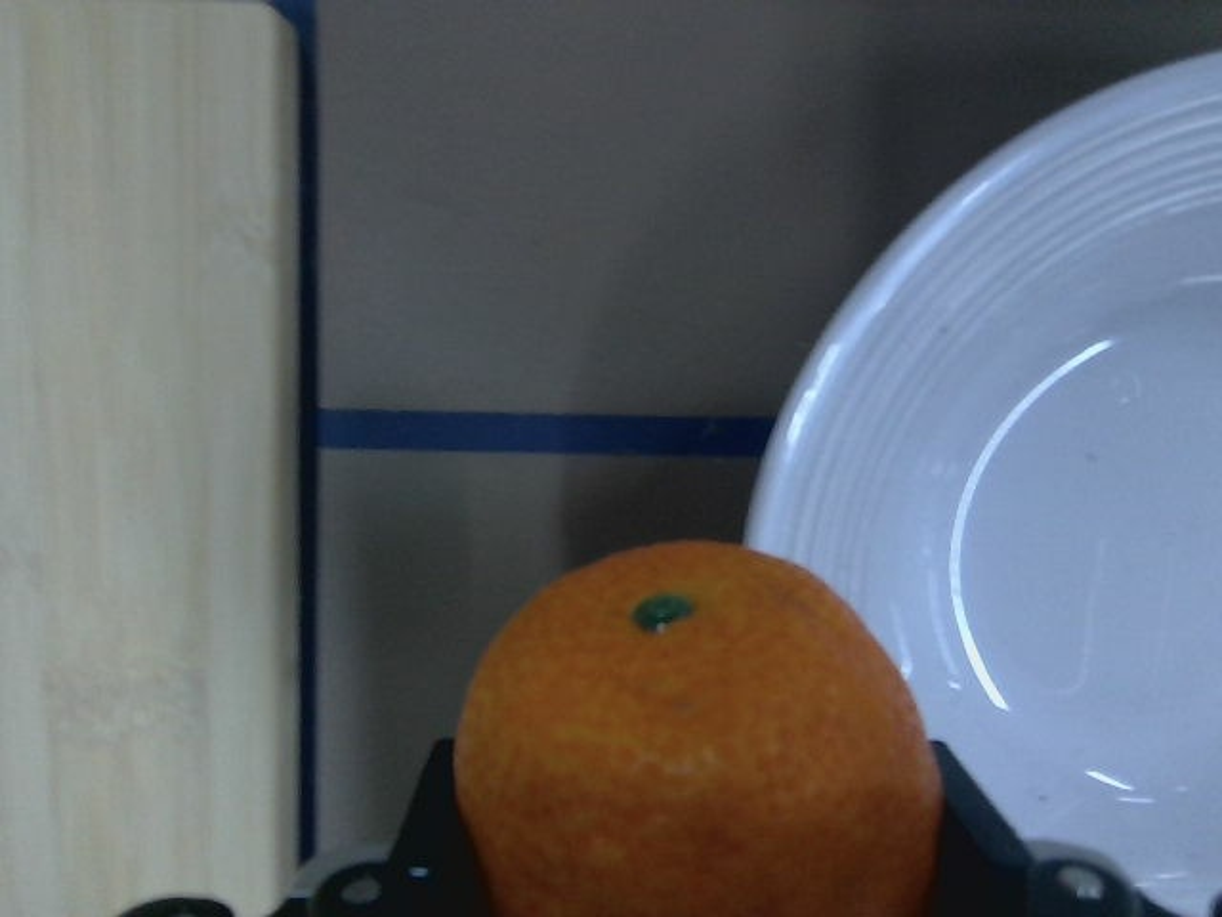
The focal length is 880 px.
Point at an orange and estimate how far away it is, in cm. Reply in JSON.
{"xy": [690, 740], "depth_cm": 11.1}
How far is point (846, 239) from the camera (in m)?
0.201
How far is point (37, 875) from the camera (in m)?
0.216
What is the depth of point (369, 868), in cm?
10.8
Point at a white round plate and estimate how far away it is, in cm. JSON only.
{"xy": [995, 457], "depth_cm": 20.6}
